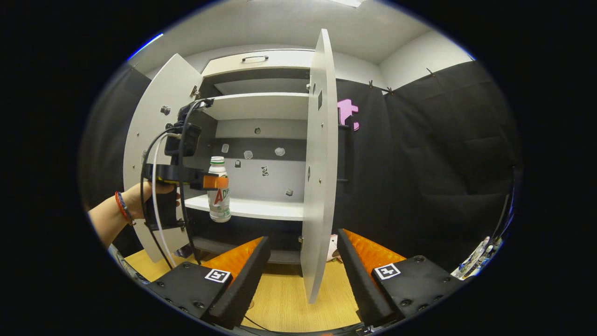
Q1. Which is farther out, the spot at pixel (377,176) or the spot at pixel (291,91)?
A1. Out of the spot at pixel (377,176) and the spot at pixel (291,91), the one further from the camera is the spot at pixel (377,176).

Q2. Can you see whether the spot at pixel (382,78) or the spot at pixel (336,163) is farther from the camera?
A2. As for the spot at pixel (382,78) and the spot at pixel (336,163), the farther away is the spot at pixel (382,78).

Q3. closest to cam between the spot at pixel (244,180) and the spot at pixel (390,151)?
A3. Of the spot at pixel (244,180) and the spot at pixel (390,151), nearest the camera position is the spot at pixel (244,180).

